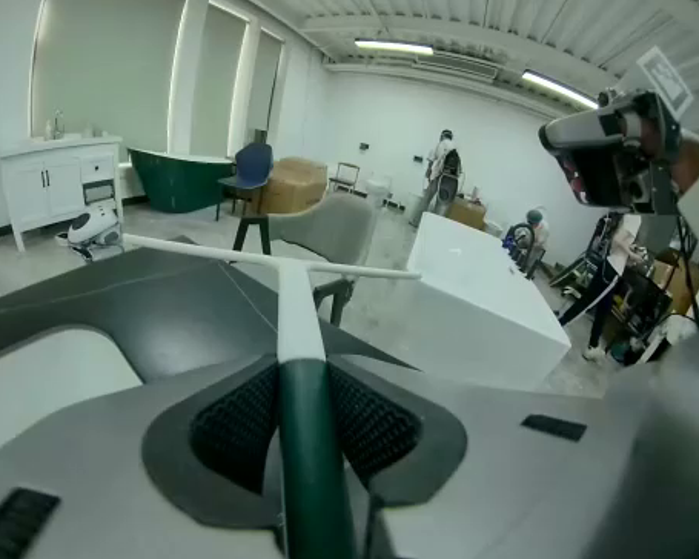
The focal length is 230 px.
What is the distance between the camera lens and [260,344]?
0.237 metres

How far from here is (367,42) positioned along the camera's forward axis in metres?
2.405

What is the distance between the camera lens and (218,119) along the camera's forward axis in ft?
8.152

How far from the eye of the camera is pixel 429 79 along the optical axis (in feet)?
10.319

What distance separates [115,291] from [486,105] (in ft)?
17.162

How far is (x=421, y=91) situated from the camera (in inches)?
139.67

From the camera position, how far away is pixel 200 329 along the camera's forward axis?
22.3cm

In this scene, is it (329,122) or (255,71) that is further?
(329,122)

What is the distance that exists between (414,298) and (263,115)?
4101 mm

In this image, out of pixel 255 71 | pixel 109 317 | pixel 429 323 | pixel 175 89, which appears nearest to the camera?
pixel 109 317

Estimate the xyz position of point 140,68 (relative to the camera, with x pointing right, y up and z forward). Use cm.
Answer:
(-214.1, 218.5, 117.8)

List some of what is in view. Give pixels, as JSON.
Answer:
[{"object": "dark green handle", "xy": [314, 464]}, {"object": "blade", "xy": [251, 258]}]

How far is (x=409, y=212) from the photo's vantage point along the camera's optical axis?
4.191 meters

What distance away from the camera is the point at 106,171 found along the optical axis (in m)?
1.169

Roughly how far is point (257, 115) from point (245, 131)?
0.496 metres

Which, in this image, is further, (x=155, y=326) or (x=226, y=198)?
(x=226, y=198)

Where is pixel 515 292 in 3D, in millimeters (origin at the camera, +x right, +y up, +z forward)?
(899, -95, 1174)

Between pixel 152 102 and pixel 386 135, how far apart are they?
13.418ft
